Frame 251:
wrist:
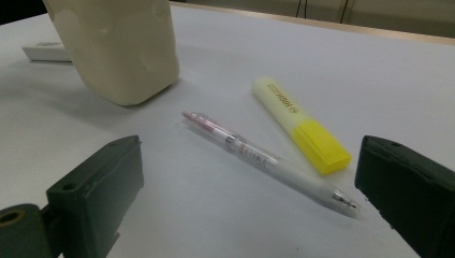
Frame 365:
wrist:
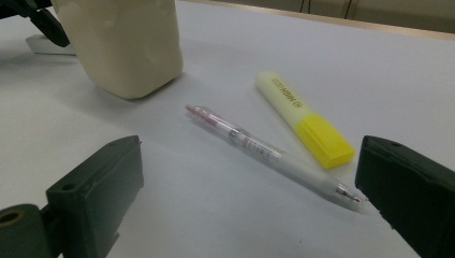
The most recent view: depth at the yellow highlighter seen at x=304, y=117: 7 in
